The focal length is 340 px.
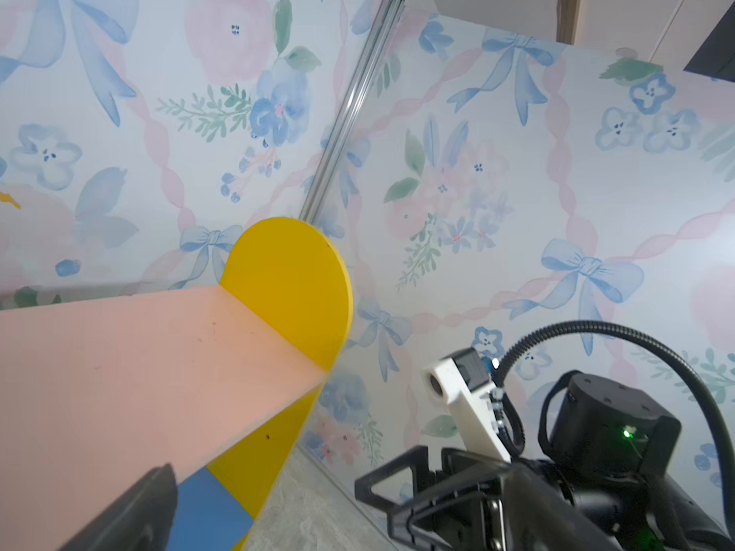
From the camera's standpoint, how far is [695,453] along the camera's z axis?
571 mm

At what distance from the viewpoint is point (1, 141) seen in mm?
352

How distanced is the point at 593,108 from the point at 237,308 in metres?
0.639

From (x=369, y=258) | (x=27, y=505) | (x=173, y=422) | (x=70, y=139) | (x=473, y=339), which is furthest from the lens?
(x=369, y=258)

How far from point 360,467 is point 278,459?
0.452 metres

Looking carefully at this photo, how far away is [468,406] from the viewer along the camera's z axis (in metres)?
0.287

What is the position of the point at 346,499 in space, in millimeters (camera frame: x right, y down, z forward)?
(-52, 484, 765)

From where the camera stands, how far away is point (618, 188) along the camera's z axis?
23.41 inches

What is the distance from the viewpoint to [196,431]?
25.1 cm

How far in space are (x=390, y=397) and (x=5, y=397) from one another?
0.687 metres

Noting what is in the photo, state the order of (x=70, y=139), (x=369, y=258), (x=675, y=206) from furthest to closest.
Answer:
(x=369, y=258) → (x=675, y=206) → (x=70, y=139)

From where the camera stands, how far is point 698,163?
21.76 inches

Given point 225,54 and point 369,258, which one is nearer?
point 225,54

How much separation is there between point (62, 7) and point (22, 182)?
189 millimetres

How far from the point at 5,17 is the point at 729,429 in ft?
3.418

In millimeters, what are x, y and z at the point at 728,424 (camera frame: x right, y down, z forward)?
(539, 211, 556)

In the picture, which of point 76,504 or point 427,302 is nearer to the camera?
point 76,504

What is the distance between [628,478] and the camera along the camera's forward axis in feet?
0.883

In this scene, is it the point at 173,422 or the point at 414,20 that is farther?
the point at 414,20

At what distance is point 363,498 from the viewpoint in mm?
296

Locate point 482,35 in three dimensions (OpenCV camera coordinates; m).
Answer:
(0.212, -0.422, 0.685)

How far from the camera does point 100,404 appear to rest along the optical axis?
22.9 cm

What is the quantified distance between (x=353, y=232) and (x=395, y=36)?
1.314 ft
